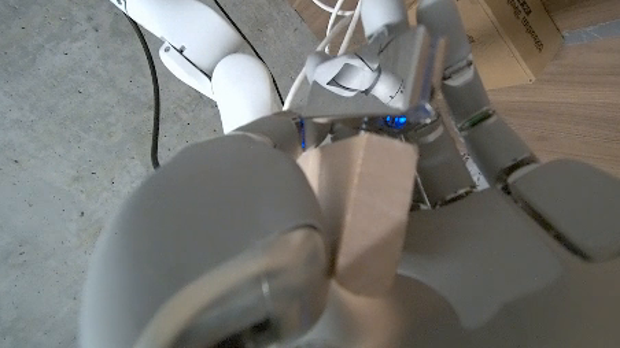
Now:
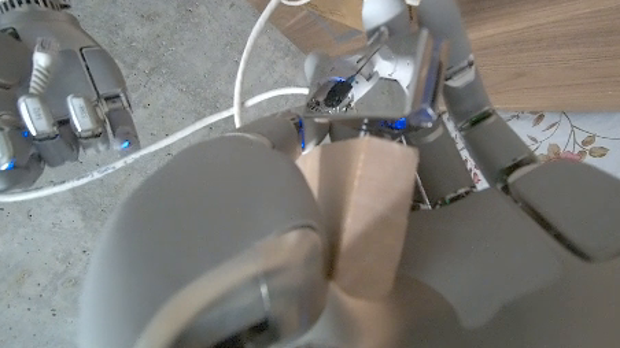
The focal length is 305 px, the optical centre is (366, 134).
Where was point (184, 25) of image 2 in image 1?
[254, 42]
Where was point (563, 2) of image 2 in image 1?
[581, 90]
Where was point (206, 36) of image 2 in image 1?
[270, 53]
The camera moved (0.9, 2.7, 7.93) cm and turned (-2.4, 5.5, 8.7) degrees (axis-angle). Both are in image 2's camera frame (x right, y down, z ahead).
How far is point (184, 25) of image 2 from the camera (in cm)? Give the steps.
Same point in image 1: (254, 42)
Lens distortion: small, but non-square pixels can throw off triangulation
Estimated depth ≈ 75.6 cm
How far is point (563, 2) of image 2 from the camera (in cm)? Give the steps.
Same point in image 1: (581, 90)
Lens distortion: small, but non-square pixels can throw off triangulation
Estimated depth ≈ 34.3 cm
